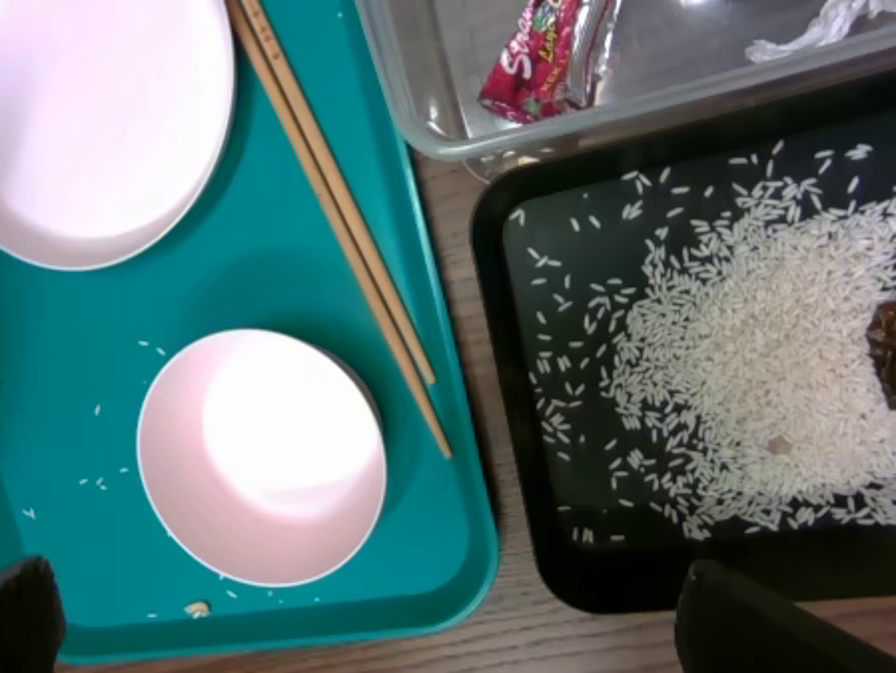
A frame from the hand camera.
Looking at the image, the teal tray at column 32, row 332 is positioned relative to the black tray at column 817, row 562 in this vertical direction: up.
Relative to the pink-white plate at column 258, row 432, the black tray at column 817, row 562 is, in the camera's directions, 24.6 centimetres to the right, 4.8 centimetres down and 6.3 centimetres back.
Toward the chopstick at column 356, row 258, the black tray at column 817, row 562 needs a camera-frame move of 19.5 centimetres to the left, 13.3 centimetres up and 3.5 centimetres forward.
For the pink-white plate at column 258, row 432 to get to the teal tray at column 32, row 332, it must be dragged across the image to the left.
